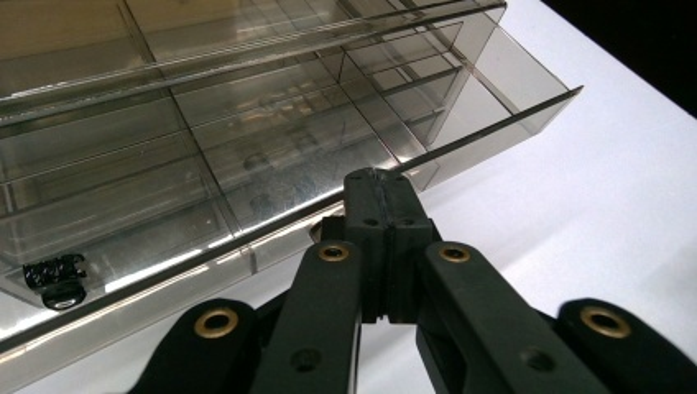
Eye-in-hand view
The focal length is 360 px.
Q: I need to know which of the point at 590,171 and the point at 462,232 is farther from the camera.
a) the point at 590,171 b) the point at 462,232
A: a
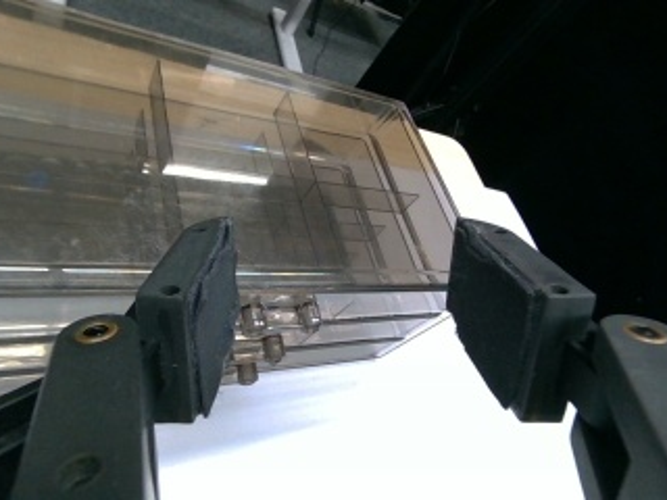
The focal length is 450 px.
Q: I need to know which of the point at 21,53 and the point at 369,405 is farther from the camera.
a) the point at 21,53 b) the point at 369,405
A: b
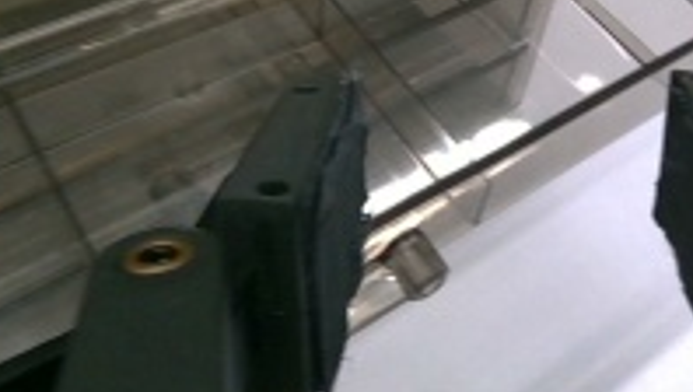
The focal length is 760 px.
Q: I need to know which of the point at 509,327 and the point at 271,267 is farther from the camera.
a) the point at 509,327 b) the point at 271,267
A: a
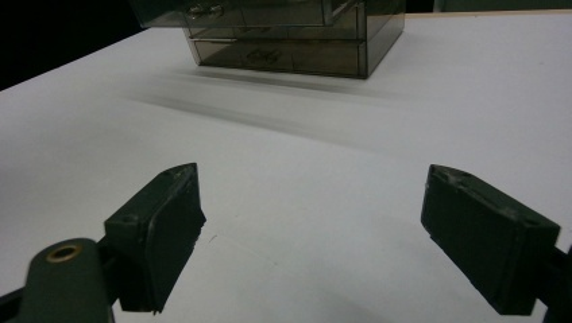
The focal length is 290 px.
Q: I need to know which of the point at 176,245 and the point at 452,54 is farther from the camera.
a) the point at 176,245 b) the point at 452,54
A: b
